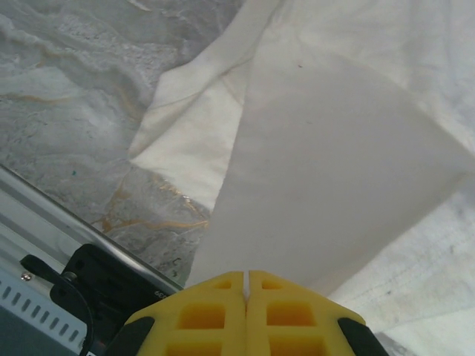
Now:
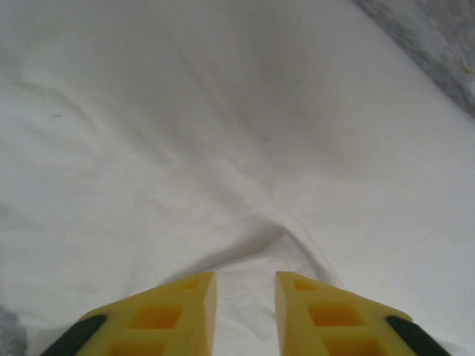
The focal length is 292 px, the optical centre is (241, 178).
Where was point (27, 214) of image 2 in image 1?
[299, 61]
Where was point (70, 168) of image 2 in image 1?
[342, 28]
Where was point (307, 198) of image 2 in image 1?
out of view
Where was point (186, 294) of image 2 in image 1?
on the gripper
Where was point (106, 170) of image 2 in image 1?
[367, 32]
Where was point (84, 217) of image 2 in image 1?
[339, 68]
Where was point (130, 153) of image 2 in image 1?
[388, 20]
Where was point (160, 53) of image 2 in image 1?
out of view
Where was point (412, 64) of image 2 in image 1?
out of view
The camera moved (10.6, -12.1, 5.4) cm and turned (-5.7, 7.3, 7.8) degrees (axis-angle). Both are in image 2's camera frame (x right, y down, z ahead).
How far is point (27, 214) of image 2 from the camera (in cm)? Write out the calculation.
In image 1: (299, 61)
Lens distortion: small
Corrected for the turn = (299, 61) rotated by (5.7, -7.3, -7.8) degrees = (244, 23)
Parallax in x = 244 - 27 = 217 px
Pixels from centre = 244 - 241 = 3 px
Depth = (focal length * move right - pixels from centre * move ahead) / parallax = (292 * 10.6 - 3 * 5.4) / 217 = (3095.2 - 16.2) / 217 = 3079 / 217 = 14.2 cm
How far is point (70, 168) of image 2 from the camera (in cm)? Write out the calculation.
In image 1: (342, 28)
Lens distortion: small
Corrected for the turn = (342, 28) rotated by (5.7, -7.3, -7.8) degrees = (283, -16)
Parallax in x = 283 - 70 = 213 px
Pixels from centre = 283 - 241 = 42 px
Depth = (focal length * move right - pixels from centre * move ahead) / parallax = (292 * 10.6 - 42 * 5.4) / 213 = (3095.2 - 226.8) / 213 = 2868.4 / 213 = 13.5 cm
